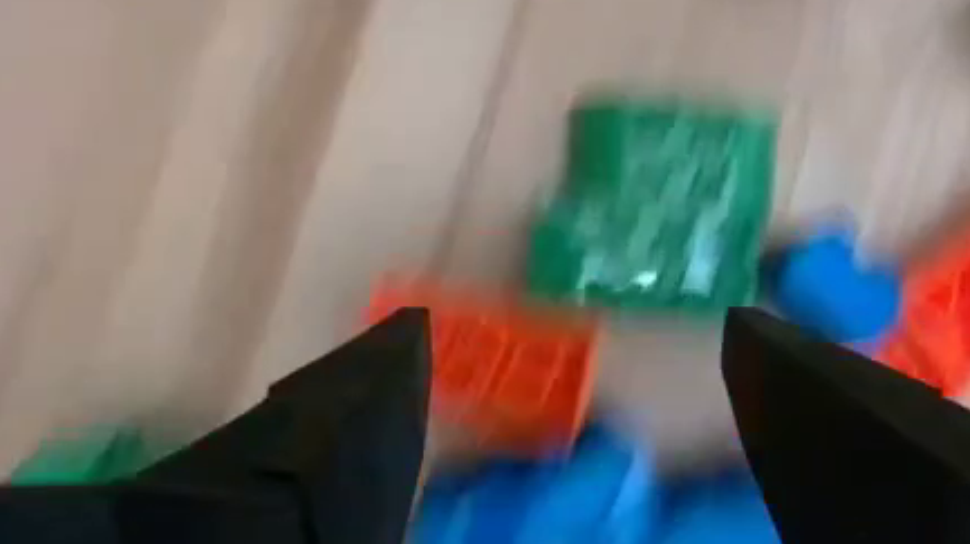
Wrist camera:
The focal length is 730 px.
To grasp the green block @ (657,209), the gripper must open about 6.0 cm.
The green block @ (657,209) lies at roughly 19.7 cm from the camera.
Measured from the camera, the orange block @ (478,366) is 18.9 cm away.
